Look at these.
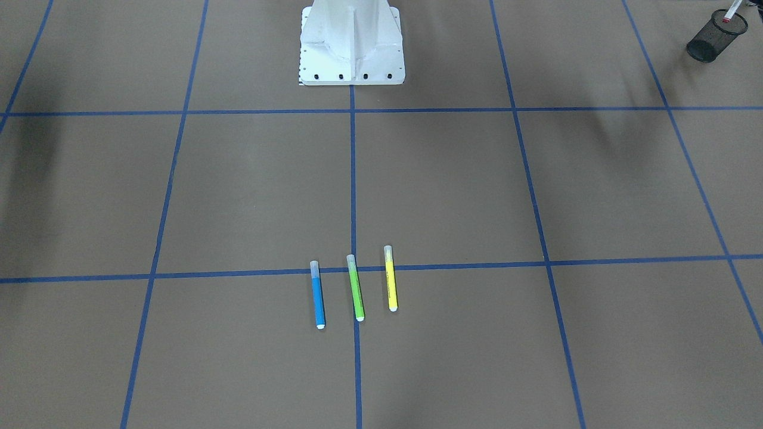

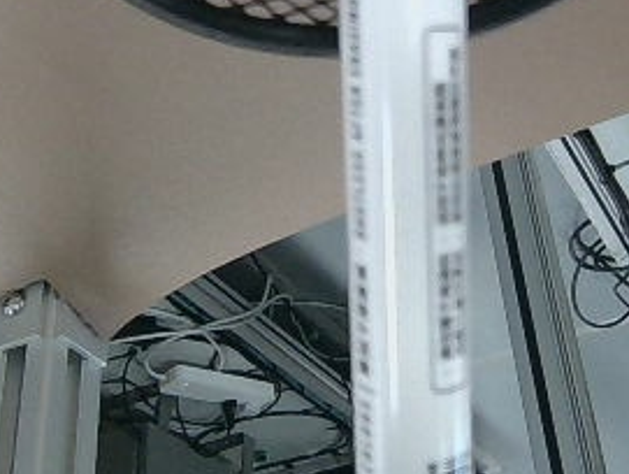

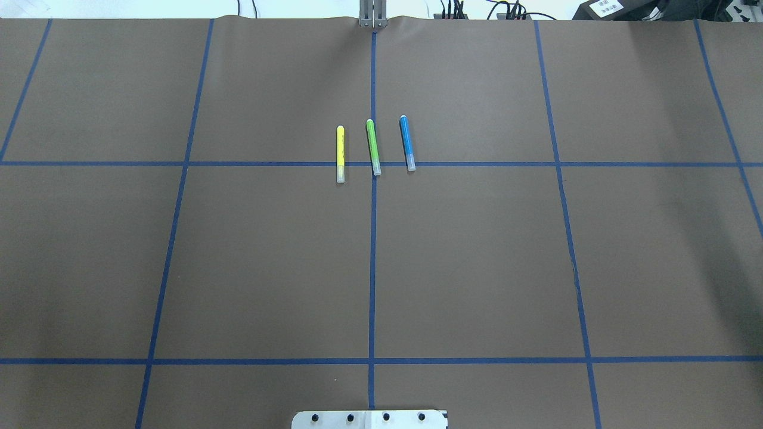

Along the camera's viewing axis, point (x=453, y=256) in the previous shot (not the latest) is 12.7 cm out.
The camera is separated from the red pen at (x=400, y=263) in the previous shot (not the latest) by 12.5 cm.
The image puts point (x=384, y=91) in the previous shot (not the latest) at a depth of 12.1 cm.
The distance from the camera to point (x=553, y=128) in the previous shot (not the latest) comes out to 34.1 cm.
